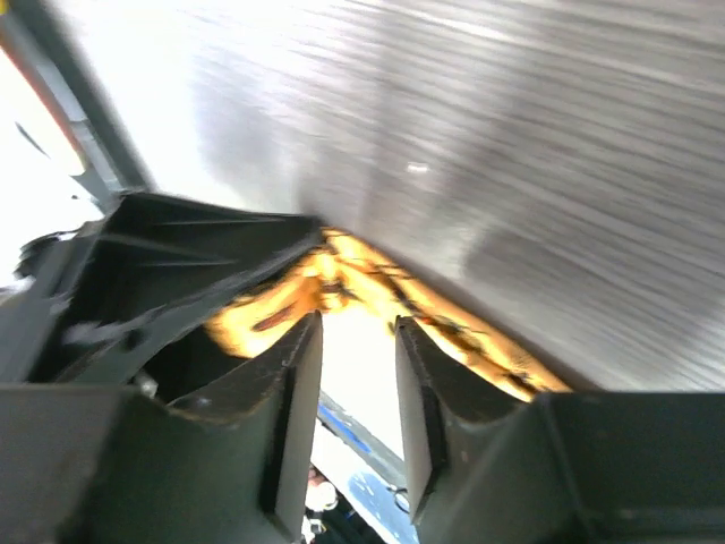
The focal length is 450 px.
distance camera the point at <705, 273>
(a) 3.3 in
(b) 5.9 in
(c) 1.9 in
(a) 3.3 in
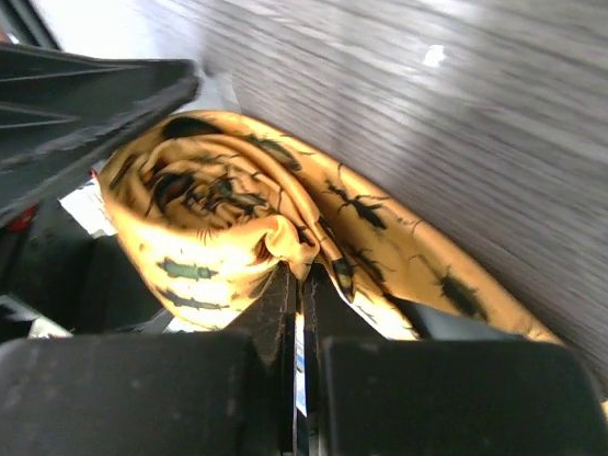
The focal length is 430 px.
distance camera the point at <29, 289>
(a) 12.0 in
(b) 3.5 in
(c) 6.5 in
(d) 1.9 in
(c) 6.5 in
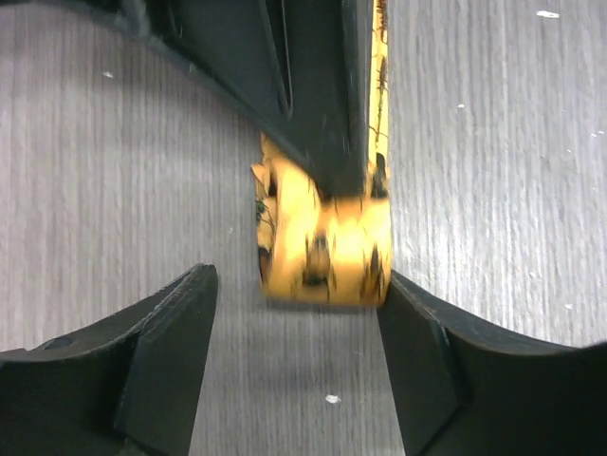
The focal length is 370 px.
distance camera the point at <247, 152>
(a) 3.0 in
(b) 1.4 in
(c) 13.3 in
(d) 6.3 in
(d) 6.3 in
